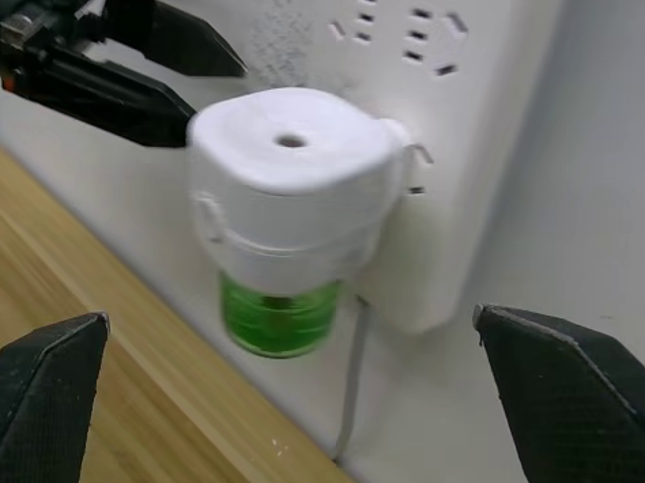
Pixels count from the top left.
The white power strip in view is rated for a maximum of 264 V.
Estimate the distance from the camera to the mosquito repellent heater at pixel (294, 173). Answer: ~0.147 m
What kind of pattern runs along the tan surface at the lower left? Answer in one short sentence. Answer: It has a striped wood-grain pattern.
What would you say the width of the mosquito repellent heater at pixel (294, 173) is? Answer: ~0.068 m
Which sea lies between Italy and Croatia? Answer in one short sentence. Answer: The Adriatic Sea lies between Italy and Croatia.
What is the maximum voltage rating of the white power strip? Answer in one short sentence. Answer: The white power strip is rated for a maximum of 264 V.
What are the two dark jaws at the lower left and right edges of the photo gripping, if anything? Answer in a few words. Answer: Nothing, they are open.
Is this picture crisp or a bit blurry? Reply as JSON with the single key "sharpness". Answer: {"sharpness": "a bit blurry"}
